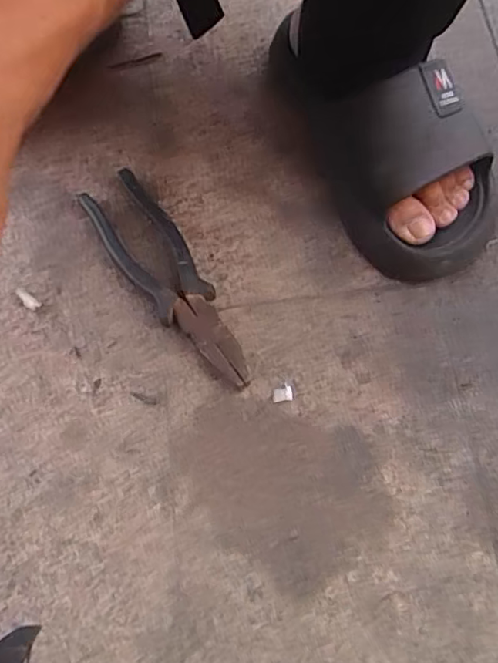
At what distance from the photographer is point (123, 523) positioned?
0.377 m

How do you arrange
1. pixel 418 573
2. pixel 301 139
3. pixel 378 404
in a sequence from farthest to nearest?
pixel 301 139 → pixel 378 404 → pixel 418 573

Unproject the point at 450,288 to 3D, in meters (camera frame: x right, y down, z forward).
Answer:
(0.151, -0.032, 0.426)

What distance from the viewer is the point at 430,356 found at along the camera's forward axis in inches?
15.97

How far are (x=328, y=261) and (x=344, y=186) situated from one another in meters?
0.057

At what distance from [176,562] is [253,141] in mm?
329

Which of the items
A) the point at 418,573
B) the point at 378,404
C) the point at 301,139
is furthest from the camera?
the point at 301,139

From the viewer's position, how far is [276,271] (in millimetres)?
437

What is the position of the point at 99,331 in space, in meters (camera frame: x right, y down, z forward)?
(-0.109, 0.000, 0.426)

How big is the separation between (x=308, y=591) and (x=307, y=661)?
0.039 m

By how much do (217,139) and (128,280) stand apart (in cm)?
14.5

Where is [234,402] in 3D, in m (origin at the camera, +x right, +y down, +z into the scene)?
(-0.010, 0.050, 0.402)

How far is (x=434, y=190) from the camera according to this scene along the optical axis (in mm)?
415

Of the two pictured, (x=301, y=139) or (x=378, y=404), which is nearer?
(x=378, y=404)

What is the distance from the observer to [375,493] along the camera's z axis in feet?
1.227

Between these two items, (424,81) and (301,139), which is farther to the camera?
(301,139)

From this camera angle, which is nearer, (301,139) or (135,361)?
(135,361)

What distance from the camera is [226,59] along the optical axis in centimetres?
51.1

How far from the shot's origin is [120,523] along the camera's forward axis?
37.7 centimetres

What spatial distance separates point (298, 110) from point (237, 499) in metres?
0.297

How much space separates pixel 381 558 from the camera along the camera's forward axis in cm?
35.9

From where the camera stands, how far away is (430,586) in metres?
0.351

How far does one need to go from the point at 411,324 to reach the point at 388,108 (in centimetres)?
15.3
